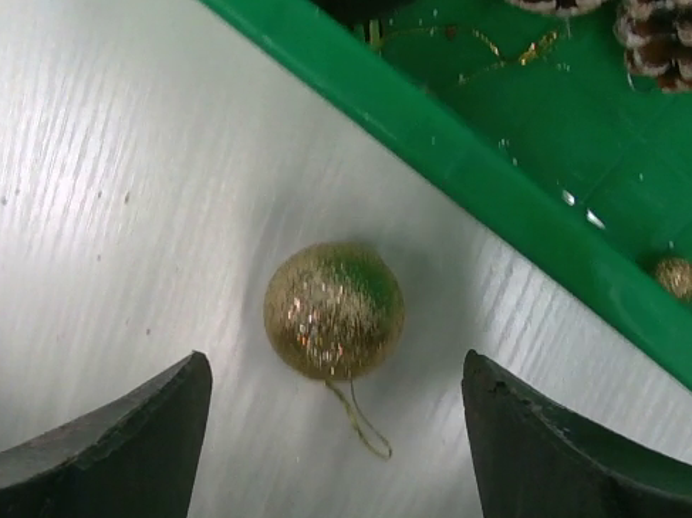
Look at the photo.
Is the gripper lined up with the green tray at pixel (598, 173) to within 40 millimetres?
no
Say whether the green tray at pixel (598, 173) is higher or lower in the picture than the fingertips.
The green tray at pixel (598, 173) is higher in the picture.
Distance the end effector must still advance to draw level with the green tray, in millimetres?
44 millimetres from the fingertips.
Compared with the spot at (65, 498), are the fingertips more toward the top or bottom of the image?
The fingertips are closer to the top edge than the spot at (65, 498).
